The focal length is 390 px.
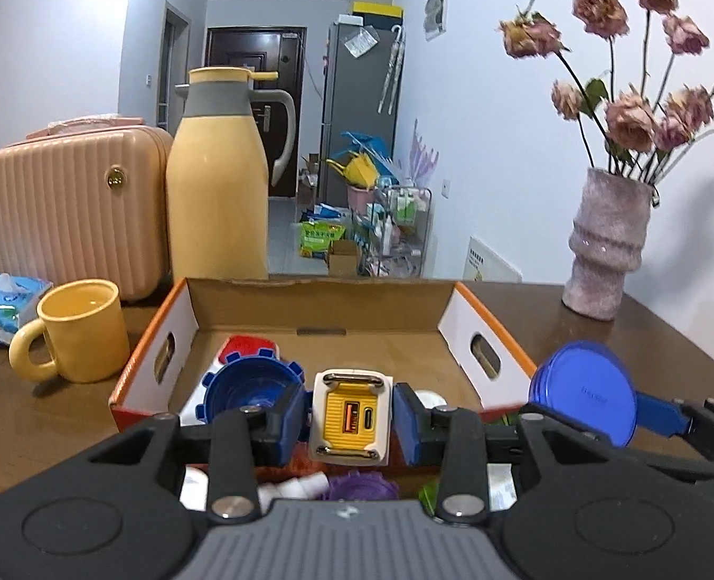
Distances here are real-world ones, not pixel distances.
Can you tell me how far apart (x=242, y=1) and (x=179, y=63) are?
3.782 feet

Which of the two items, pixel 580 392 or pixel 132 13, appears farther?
pixel 132 13

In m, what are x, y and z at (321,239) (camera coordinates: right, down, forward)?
(-0.243, -0.350, 2.720)

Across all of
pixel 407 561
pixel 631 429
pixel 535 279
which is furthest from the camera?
pixel 535 279

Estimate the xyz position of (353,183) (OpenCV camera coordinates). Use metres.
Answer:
(-0.026, -0.746, 2.693)

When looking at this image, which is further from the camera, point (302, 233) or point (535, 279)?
point (302, 233)

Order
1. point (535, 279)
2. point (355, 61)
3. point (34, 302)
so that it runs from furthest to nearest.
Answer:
point (355, 61) > point (535, 279) > point (34, 302)

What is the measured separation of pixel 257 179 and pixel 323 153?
2.587 meters

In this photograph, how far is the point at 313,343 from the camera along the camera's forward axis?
1.458ft

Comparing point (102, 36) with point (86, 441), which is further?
point (102, 36)

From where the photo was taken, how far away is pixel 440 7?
172.9 centimetres

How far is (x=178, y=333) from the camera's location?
0.370 m

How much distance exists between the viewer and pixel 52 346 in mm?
303

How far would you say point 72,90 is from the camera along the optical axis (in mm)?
1923

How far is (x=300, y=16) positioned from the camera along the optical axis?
366.9cm

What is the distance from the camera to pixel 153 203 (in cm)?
43.6

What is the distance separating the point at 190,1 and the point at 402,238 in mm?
3416

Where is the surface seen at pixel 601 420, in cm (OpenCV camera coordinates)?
(12.1, 6.3, 16.0)

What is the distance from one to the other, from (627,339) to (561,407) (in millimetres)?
487

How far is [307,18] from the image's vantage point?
145.29 inches

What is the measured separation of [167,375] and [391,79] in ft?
9.546

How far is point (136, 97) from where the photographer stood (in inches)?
92.98

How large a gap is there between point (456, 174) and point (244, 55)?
3.442 meters
